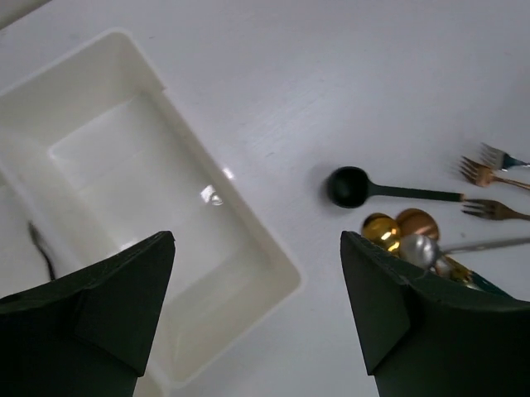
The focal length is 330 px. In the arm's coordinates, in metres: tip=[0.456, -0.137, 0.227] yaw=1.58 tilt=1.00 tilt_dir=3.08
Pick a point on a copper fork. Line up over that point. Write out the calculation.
Copper fork: pixel (492, 210)
Going straight down, the gripper lands at: (241, 238)
Error right in the image ≈ 0.302 m
Error up in the image ≈ 0.032 m
Image right, in the arm's axes = (cos(yaw), sin(yaw)) = (cos(1.58), sin(1.58)) = (-0.009, 1.000)
Image up, in the arm's axes = (-sin(yaw), cos(yaw)) = (-1.000, -0.009)
Move = error right × image right + error up × image up = 0.302 × (-0.009, 1.000) + 0.032 × (-1.000, -0.009) = (-0.035, 0.302) m
Goal = tip + move = (0.456, -0.137) + (-0.035, 0.302) = (0.421, 0.165) m
Distance to move = √((-0.035)² + 0.302²) = 0.304 m
Already lined up (within 0.02 m)? 0.304 ≥ 0.02, so no
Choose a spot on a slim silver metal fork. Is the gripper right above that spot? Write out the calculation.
Slim silver metal fork: pixel (493, 157)
Going straight down, the gripper lands at: (241, 238)
Error right in the image ≈ 0.310 m
Error up in the image ≈ 0.098 m
Image right, in the arm's axes = (cos(yaw), sin(yaw)) = (cos(1.58), sin(1.58)) = (-0.009, 1.000)
Image up, in the arm's axes = (-sin(yaw), cos(yaw)) = (-1.000, -0.009)
Move = error right × image right + error up × image up = 0.310 × (-0.009, 1.000) + 0.098 × (-1.000, -0.009) = (-0.101, 0.309) m
Goal = tip + move = (0.456, -0.137) + (-0.101, 0.309) = (0.355, 0.172) m
Distance to move = √((-0.101)² + 0.309²) = 0.325 m
Lined up (within 0.02 m)? 0.325 ≥ 0.02, so no
